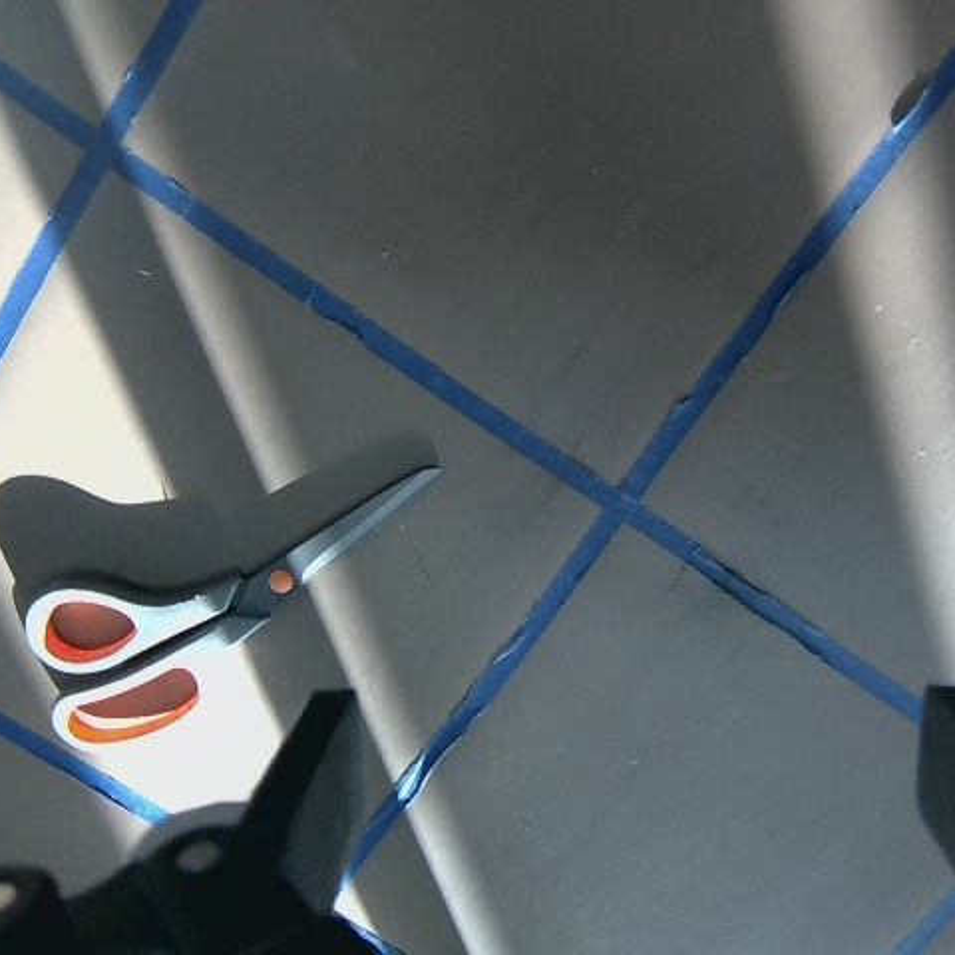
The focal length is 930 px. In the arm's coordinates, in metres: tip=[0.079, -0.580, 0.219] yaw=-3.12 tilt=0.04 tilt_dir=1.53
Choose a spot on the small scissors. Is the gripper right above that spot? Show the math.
Small scissors: at (130, 641)
Spot straight below the gripper: (615, 436)
Offset right in the picture ≈ -0.201 m
Offset up in the picture ≈ -0.082 m
Picture right, in the arm's axes = (cos(yaw), sin(yaw)) = (cos(-3.12), sin(-3.12)) = (-1.000, -0.022)
Picture up, in the arm's axes = (-sin(yaw), cos(yaw)) = (0.022, -1.000)
Move = offset right × picture right + offset up × picture up = -0.201 × (-1.000, -0.022) + (-0.082) × (0.022, -1.000) = (0.199, 0.086) m
Target = tip + move = (0.079, -0.580) + (0.199, 0.086) = (0.278, -0.494) m
Distance to move = √(0.199² + 0.086²) = 0.217 m
Lined up (within 0.02 m)? 0.217 ≥ 0.02, so no
